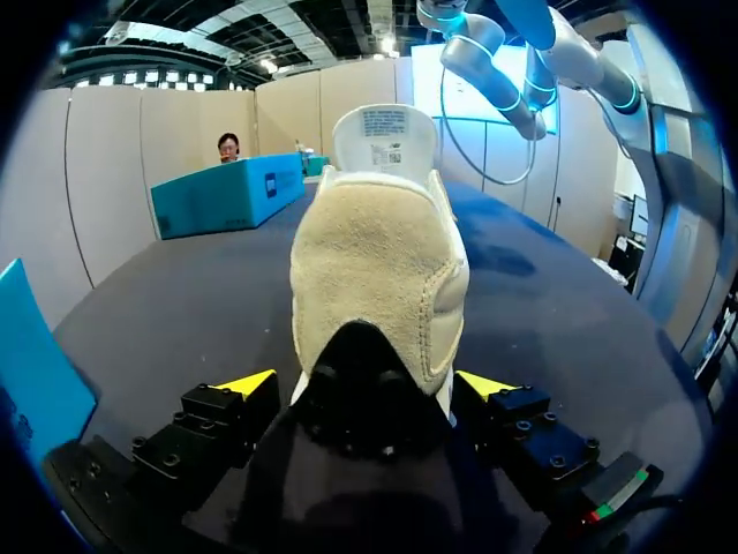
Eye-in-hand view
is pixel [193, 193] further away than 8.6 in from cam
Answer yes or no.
Yes
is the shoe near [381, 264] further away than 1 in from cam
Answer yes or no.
Yes
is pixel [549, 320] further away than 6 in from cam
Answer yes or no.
Yes
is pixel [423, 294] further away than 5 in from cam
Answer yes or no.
No
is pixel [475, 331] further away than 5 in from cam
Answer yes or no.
Yes
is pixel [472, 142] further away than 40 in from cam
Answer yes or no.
Yes
